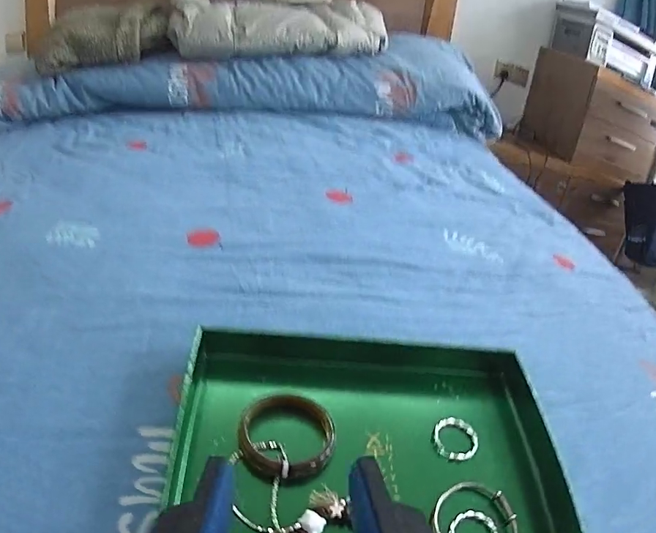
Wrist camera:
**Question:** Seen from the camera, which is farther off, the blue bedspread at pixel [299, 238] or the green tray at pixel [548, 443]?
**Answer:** the blue bedspread

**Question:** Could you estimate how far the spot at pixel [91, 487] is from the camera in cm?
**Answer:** 25.7 cm

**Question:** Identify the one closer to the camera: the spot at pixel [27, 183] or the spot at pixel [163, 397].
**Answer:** the spot at pixel [163, 397]

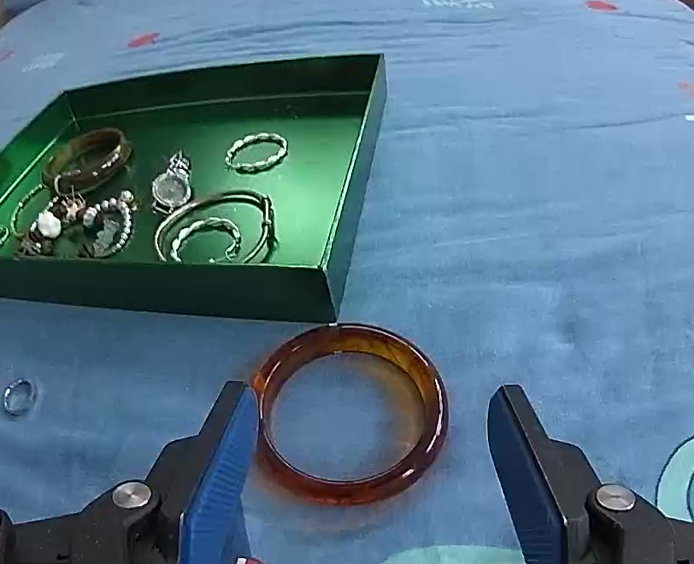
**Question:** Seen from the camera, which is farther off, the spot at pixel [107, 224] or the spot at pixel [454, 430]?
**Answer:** the spot at pixel [107, 224]

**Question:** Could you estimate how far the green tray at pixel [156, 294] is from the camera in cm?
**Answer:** 23.8 cm

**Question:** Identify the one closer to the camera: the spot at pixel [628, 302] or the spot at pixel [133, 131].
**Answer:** the spot at pixel [628, 302]

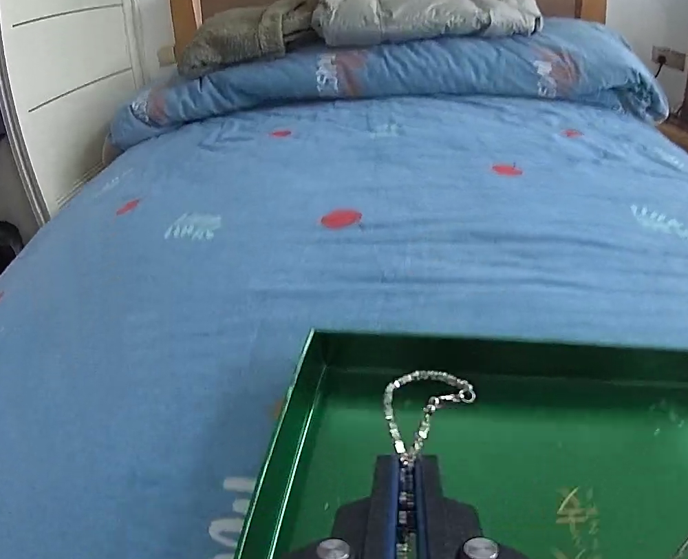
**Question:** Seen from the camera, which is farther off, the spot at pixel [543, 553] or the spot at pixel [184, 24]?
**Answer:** the spot at pixel [184, 24]

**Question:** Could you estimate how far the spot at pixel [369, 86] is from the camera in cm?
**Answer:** 95.7 cm

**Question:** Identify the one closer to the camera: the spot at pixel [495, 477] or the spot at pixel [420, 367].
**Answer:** the spot at pixel [495, 477]

